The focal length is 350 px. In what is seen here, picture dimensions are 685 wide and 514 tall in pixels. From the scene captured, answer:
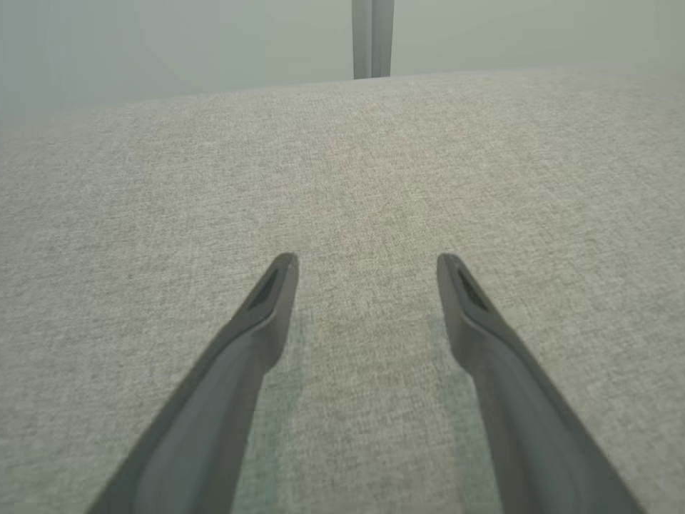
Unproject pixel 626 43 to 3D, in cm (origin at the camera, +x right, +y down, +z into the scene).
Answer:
(56.8, -42.8, 63.0)

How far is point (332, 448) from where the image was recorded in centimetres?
9.6

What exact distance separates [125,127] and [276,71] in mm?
394

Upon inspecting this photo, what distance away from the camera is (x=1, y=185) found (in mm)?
189

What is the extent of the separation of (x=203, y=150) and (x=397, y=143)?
0.368ft

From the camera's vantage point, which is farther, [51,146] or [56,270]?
[51,146]

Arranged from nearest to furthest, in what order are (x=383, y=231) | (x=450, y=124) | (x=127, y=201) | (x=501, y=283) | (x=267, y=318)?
(x=267, y=318), (x=501, y=283), (x=383, y=231), (x=127, y=201), (x=450, y=124)

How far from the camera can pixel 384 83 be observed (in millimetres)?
266

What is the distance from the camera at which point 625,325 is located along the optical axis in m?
0.11

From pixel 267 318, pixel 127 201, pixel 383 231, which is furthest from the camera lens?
pixel 127 201

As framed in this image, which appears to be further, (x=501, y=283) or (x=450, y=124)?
(x=450, y=124)

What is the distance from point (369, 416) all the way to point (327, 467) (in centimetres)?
1.7

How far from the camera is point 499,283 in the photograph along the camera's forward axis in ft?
0.42

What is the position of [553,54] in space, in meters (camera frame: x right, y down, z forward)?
(0.407, -0.391, 0.624)

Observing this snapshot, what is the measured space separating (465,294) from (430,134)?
14.7 centimetres

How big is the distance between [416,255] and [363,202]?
0.04m

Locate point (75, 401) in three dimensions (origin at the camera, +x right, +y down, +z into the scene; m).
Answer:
(-0.081, 0.044, 0.107)

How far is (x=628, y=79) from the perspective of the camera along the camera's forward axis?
0.27 meters

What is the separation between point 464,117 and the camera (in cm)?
21.7

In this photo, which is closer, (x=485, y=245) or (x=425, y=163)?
(x=485, y=245)

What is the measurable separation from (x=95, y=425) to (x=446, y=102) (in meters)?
0.25

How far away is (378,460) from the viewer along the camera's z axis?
0.307 feet

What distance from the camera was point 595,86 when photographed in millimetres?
255
